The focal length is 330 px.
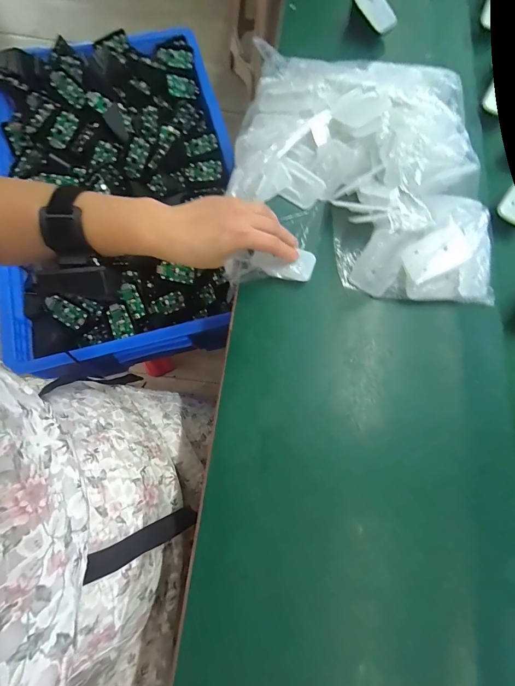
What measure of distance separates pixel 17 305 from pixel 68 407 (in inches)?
8.85

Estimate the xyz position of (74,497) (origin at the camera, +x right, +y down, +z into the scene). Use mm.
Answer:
(-127, 107, 227)

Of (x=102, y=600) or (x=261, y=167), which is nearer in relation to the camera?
(x=102, y=600)

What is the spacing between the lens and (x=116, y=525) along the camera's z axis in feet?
1.012

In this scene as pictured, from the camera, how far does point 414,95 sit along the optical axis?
1.271 ft

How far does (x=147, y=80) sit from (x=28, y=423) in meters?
0.652

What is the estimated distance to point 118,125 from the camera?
1.832 feet

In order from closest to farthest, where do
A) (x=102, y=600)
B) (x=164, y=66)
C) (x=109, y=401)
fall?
(x=102, y=600)
(x=109, y=401)
(x=164, y=66)

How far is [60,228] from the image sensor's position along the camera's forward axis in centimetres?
28.0

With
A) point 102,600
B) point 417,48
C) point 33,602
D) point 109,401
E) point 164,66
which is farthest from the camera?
point 164,66

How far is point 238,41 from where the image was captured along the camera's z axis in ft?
4.083

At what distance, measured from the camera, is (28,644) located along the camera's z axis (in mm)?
192

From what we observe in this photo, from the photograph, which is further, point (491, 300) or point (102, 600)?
point (491, 300)

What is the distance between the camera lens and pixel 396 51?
47.1 centimetres

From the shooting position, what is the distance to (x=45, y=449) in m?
0.209

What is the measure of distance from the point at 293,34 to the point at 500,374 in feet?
1.843

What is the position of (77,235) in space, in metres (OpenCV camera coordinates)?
(-0.157, -0.093, 0.284)

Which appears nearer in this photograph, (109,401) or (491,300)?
(491,300)

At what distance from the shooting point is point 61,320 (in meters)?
0.496

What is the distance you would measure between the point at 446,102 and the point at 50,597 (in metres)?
0.597

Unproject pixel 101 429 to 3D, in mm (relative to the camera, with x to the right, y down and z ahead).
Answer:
(-173, 96, 364)

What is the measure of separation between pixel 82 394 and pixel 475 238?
1.564 feet

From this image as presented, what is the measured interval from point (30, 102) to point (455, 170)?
67.2cm
